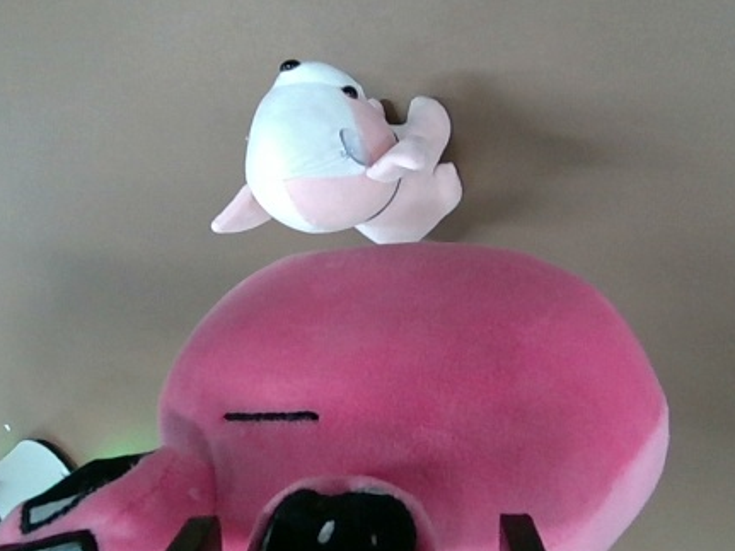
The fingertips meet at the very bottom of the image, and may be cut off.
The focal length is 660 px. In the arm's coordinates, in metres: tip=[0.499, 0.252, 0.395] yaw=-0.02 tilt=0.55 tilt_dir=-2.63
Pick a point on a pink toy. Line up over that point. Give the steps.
Pink toy: at (374, 400)
Going straight down, the gripper lands at: (359, 539)
Error right in the image ≈ -0.015 m (measured in the arm's xy plane; from this camera angle, the point appears right of the landing spot)
Error up in the image ≈ 0.018 m
Image right, in the arm's axes = (cos(yaw), sin(yaw)) = (cos(-0.02), sin(-0.02)) = (1.000, -0.020)
Image up, in the arm's axes = (-sin(yaw), cos(yaw)) = (0.020, 1.000)
Move = error right · image right + error up · image up = -0.015 · (1.000, -0.020) + 0.018 · (0.020, 1.000) = (-0.015, 0.018) m
Target = tip + move = (0.499, 0.252) + (-0.015, 0.018) = (0.484, 0.270) m
Length of the move = √((-0.015)² + 0.018²) = 0.023 m
Lined up already (within 0.02 m)? 0.023 ≥ 0.02, so no
